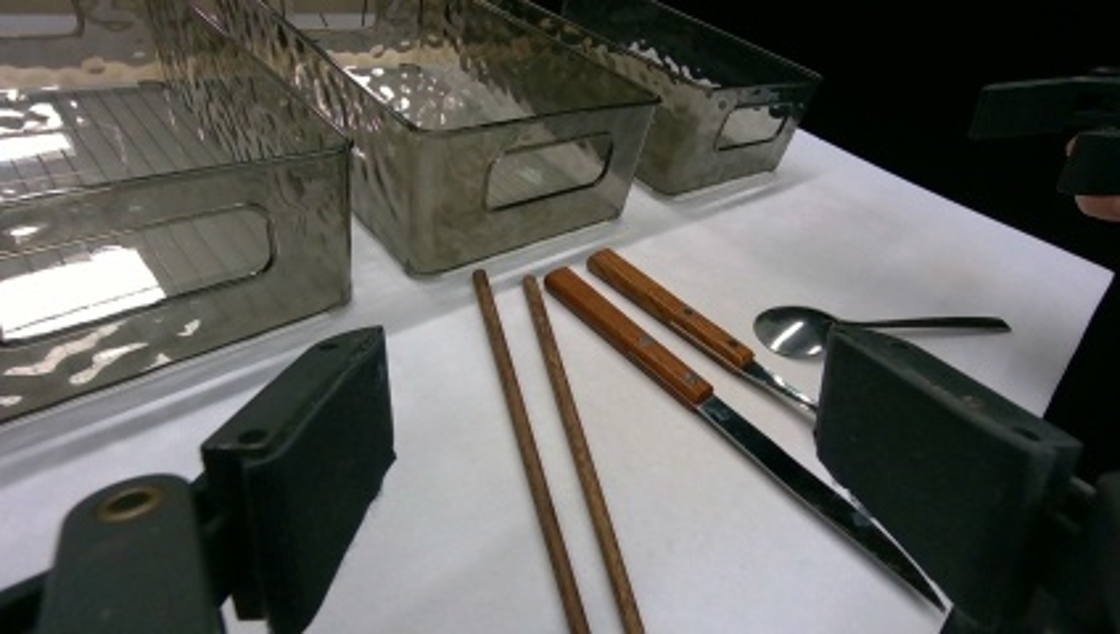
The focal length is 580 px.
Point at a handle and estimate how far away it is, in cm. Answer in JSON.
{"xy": [569, 289], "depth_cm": 28.2}
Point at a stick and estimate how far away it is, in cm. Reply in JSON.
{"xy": [537, 484], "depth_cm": 20.2}
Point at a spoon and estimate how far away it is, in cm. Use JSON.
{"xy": [791, 326], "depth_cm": 30.4}
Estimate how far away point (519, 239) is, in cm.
30.4
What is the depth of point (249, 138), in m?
0.29
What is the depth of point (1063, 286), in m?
0.42
